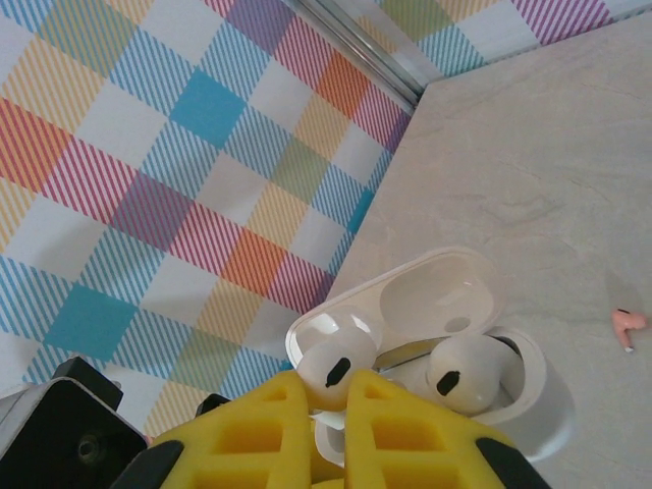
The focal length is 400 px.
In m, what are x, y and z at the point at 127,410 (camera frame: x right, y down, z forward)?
(-0.282, 0.240, 0.580)

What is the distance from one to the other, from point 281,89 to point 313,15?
0.133 metres

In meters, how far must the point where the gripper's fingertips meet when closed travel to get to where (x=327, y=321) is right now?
0.020

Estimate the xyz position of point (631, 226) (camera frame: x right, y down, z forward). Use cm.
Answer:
(26.9, -1.7, 34.4)

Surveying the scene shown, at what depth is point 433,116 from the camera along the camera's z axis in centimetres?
65.5

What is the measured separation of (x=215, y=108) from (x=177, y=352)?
1.231 feet

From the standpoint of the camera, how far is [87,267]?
53.8cm

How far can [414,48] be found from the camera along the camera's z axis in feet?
2.188

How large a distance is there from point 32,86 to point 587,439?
0.683 metres

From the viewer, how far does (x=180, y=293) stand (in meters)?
0.601

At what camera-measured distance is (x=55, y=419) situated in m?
0.100

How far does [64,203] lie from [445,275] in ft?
1.847

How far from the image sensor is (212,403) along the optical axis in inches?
6.60

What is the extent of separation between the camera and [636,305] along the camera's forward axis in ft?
1.031

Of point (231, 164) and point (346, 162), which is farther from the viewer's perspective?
point (346, 162)

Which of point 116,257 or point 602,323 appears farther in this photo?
point 116,257

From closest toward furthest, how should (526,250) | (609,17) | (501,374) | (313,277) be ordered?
1. (501,374)
2. (526,250)
3. (609,17)
4. (313,277)

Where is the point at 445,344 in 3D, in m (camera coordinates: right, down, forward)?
(0.026, 0.021, 0.084)

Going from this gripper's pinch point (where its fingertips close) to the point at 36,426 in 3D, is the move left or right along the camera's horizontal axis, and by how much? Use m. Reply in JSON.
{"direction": "left", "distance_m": 0.070}

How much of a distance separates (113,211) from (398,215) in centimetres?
40.7

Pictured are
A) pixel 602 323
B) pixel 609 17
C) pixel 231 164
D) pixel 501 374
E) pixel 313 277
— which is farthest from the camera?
pixel 313 277

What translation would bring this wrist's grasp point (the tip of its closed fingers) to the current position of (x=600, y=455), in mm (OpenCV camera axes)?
(203, 119, 197)

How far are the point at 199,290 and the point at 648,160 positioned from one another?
1.858 ft

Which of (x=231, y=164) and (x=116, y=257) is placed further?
(x=231, y=164)

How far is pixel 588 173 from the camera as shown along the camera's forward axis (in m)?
0.397

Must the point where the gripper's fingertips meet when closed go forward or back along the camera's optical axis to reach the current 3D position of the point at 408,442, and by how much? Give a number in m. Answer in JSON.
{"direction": "back", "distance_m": 0.021}

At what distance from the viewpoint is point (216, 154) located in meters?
0.608
